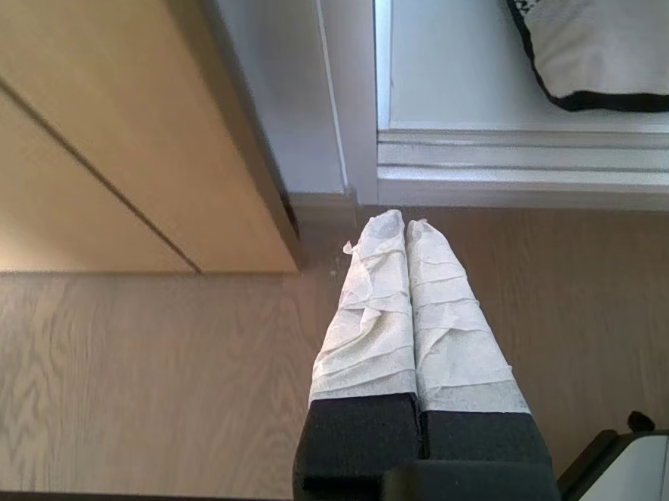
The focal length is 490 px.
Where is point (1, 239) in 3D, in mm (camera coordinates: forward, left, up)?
(680, 452, 15)

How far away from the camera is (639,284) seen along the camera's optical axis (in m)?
0.744

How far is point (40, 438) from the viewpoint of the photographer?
74.2cm

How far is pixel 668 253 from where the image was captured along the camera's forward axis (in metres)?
0.758

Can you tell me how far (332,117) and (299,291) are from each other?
0.298 m

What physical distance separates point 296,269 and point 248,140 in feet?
1.027

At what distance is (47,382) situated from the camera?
76.9cm

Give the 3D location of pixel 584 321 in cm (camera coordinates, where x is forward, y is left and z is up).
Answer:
(73.0, -38.0, -10.8)

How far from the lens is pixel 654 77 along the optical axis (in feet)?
2.186

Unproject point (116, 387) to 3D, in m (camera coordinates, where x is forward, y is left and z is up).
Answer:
(0.756, 0.331, -0.209)

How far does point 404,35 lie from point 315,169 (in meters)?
0.338

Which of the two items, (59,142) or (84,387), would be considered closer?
(59,142)

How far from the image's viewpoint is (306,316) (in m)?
0.771

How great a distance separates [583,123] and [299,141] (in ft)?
1.530

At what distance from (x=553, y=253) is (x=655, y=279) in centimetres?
15.8

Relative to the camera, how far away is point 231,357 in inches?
29.82

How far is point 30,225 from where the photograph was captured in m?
0.637

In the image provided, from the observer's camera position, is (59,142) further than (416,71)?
No

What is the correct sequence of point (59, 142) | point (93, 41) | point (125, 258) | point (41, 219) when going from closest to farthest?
point (93, 41) < point (59, 142) < point (41, 219) < point (125, 258)

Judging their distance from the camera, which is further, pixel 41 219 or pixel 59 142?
pixel 41 219

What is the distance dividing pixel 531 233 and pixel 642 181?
0.179m

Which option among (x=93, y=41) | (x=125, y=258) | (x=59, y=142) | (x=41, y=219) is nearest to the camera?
(x=93, y=41)

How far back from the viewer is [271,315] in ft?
2.545
